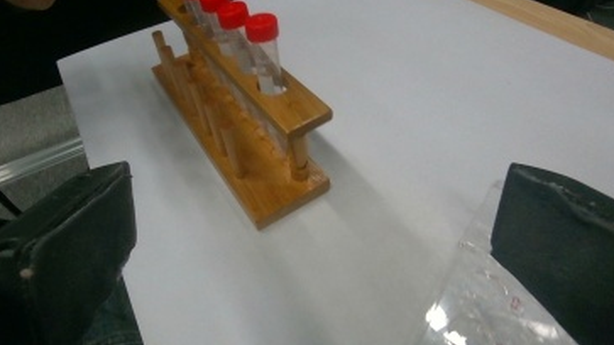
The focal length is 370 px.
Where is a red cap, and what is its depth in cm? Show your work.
Position in the image: (261, 24)
Opposite edges: (246, 27), (276, 27)
Size in the image = 276 - 246 = 30 px
Real size: about 1.9 cm
Distance from the camera = focal length * real size / size in the image = 370 * 1.9 / 30 = 23.4 cm
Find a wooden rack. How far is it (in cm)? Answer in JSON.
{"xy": [249, 125], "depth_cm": 33.3}
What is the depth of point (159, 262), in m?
0.266
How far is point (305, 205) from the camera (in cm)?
28.8
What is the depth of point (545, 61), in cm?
38.5
